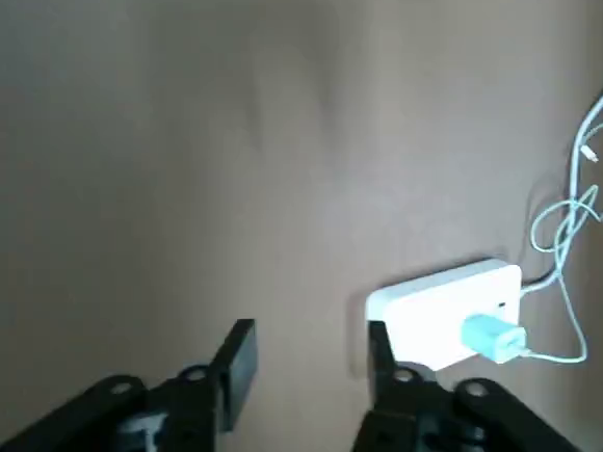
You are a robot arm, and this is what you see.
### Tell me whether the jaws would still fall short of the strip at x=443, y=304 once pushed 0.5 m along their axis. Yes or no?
no

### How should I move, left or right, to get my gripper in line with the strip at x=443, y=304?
right

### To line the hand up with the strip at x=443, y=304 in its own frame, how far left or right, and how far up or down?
right by 0.106 m; down by 0.067 m

